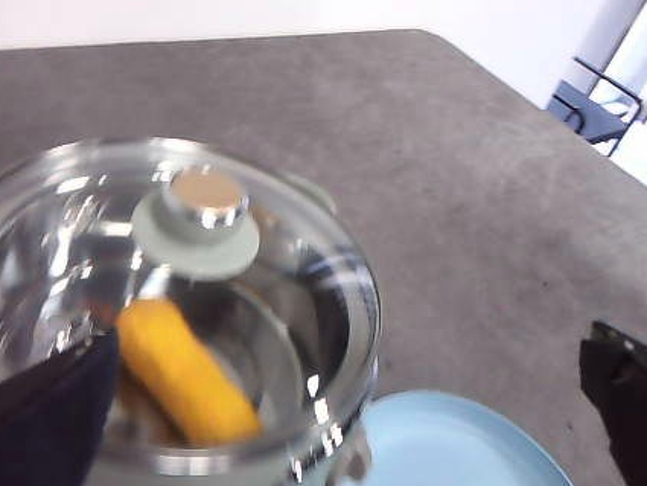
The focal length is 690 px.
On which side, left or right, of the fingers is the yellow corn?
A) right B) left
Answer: B
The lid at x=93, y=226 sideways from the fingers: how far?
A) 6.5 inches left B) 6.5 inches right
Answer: A
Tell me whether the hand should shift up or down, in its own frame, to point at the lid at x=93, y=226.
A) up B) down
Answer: B
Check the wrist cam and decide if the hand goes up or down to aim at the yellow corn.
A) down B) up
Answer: A
